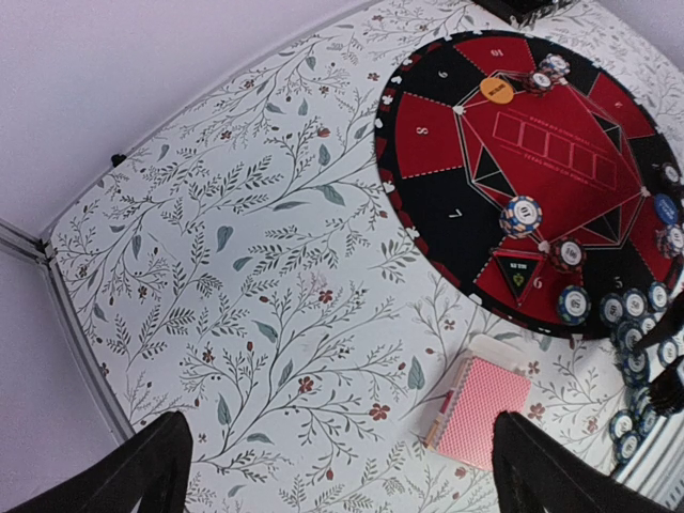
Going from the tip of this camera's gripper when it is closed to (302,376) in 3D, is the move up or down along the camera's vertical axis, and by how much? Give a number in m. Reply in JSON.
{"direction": "down", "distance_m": 0.070}

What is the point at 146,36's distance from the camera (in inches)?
13.88

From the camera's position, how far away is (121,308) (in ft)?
1.22

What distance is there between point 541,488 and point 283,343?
0.31 metres

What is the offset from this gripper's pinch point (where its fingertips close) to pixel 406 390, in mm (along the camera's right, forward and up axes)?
(65, 234, -81)

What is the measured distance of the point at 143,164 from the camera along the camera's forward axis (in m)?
0.44

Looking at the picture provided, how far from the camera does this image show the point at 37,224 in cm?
42.4

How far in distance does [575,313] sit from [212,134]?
0.48m

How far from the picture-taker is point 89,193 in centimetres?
42.9

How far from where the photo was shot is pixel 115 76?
0.36 m

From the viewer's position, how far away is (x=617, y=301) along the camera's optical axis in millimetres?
329

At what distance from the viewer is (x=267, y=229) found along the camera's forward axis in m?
0.39

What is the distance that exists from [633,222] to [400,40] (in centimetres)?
41.8

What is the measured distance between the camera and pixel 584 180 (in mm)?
386

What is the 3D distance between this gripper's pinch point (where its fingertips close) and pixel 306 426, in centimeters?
25.9

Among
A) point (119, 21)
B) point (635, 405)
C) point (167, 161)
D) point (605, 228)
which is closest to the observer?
point (635, 405)

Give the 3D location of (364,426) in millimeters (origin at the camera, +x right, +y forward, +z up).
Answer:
(25, 320, -167)

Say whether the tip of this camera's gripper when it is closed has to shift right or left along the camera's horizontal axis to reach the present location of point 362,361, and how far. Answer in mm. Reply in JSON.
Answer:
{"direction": "right", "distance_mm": 23}

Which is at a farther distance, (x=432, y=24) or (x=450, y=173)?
(x=432, y=24)

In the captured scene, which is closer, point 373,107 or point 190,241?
point 190,241

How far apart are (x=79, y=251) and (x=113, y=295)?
9.4cm

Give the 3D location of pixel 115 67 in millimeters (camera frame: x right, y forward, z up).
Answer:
(-277, 356, 229)

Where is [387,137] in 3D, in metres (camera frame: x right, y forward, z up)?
(0.058, 0.419, 0.137)

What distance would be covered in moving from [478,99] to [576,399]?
1.262 feet

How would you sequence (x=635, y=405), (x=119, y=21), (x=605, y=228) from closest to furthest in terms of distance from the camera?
(x=635, y=405)
(x=119, y=21)
(x=605, y=228)

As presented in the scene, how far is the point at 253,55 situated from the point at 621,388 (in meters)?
0.66
